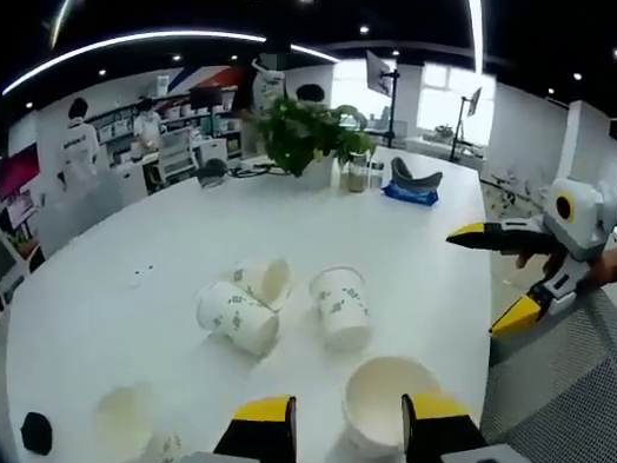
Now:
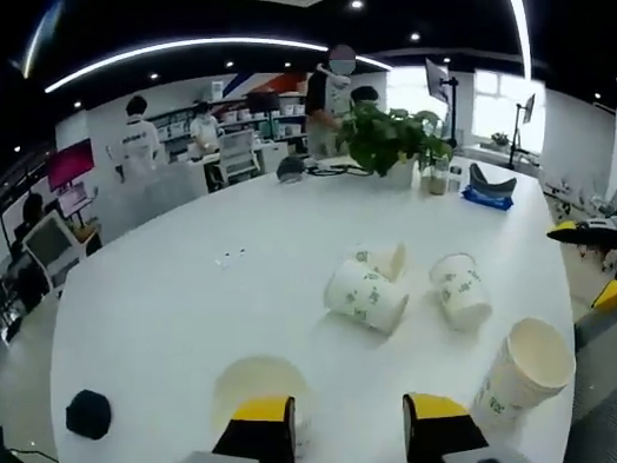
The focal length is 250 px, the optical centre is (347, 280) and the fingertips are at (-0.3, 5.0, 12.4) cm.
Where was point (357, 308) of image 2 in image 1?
[224, 332]
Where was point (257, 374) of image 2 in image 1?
[126, 404]
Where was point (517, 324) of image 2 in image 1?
[367, 362]
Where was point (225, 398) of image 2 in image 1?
[101, 428]
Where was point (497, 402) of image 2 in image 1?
[353, 440]
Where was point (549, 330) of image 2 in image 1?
[407, 364]
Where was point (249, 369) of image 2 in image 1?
[119, 399]
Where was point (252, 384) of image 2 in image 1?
[124, 414]
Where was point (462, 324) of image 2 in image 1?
[338, 345]
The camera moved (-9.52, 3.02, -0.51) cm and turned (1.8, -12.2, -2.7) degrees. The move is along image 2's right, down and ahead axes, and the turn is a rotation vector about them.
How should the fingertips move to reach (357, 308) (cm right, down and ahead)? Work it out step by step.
Same point in image 1: (224, 332)
Lens distortion: too large to triangulate
Estimated depth ≈ 27.9 cm
Right of the camera = (x - centre x) × depth / focal length = (357 - 347) × 27.9 / 250 = 1.1 cm
Down from the camera = (y - centre y) × depth / focal length = (308 - 280) × 27.9 / 250 = 3.1 cm
From the fingertips = (right, down, depth) - fingertips = (1.1, 3.1, 27.9) - (-0.3, 5.0, 12.4) = (1.4, -1.9, 15.5) cm
If I closed now, would that point be between the fingertips? no
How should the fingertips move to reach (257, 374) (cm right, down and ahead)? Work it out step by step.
Same point in image 1: (126, 404)
Lens distortion: too large to triangulate
Estimated depth ≈ 16.0 cm
Right of the camera ≈ -6.4 cm
Down from the camera ≈ 6.6 cm
From the fingertips = (right, down, depth) - fingertips = (-6.4, 6.6, 16.0) - (-0.3, 5.0, 12.4) = (-6.1, 1.6, 3.6) cm
If I closed now, would that point be between the fingertips? no
